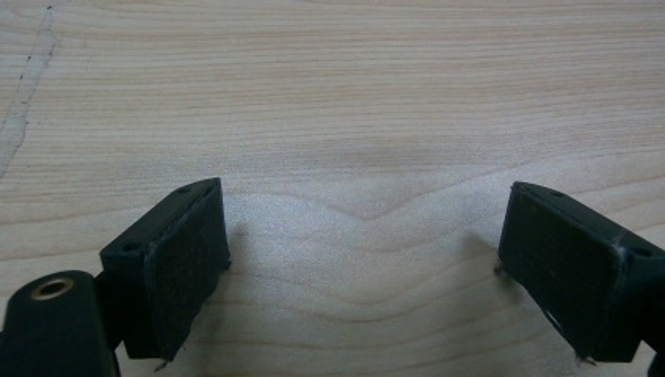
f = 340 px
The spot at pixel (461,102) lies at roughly 13.1 cm from the camera.
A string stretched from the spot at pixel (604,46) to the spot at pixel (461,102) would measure 7.2 cm.
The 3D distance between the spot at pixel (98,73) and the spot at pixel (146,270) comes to 11.7 cm.
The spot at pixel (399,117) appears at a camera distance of 12.8 cm.
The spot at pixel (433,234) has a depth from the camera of 11.0 cm.
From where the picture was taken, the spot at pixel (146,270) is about 6.2 cm away.
